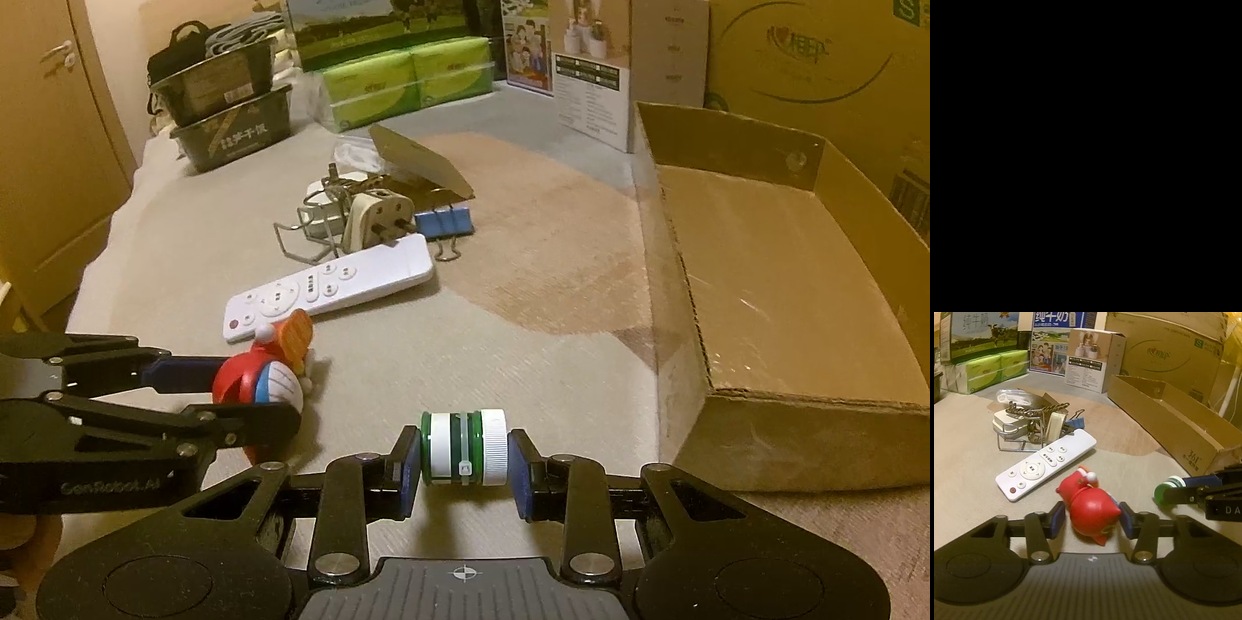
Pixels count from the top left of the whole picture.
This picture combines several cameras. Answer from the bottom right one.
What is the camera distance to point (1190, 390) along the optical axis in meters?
0.466

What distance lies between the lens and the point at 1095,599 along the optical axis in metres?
0.041

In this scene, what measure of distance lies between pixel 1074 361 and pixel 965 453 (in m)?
0.392

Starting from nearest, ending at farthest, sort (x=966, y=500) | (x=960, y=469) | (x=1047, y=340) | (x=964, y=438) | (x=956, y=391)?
1. (x=966, y=500)
2. (x=960, y=469)
3. (x=964, y=438)
4. (x=956, y=391)
5. (x=1047, y=340)

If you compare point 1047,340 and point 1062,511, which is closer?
point 1062,511

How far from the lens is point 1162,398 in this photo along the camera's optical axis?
514mm

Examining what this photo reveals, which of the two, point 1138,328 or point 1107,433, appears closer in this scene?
point 1107,433

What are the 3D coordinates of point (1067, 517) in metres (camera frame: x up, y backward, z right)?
(-0.052, -0.173, -0.021)

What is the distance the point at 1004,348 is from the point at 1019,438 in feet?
1.487

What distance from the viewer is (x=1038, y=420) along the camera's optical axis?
246 mm

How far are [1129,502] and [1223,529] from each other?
147 millimetres

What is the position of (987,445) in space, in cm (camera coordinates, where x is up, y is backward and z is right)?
(3.1, -24.1, -15.6)

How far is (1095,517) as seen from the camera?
13.0cm

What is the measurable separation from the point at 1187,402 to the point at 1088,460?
382 millimetres

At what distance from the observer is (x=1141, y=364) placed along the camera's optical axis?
0.488 meters

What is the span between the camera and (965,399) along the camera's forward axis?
361mm

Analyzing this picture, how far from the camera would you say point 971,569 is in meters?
0.045

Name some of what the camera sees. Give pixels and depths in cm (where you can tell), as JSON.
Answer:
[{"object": "white remote control", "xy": [1046, 465], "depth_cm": 20.9}, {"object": "wire rack", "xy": [1042, 430]}]
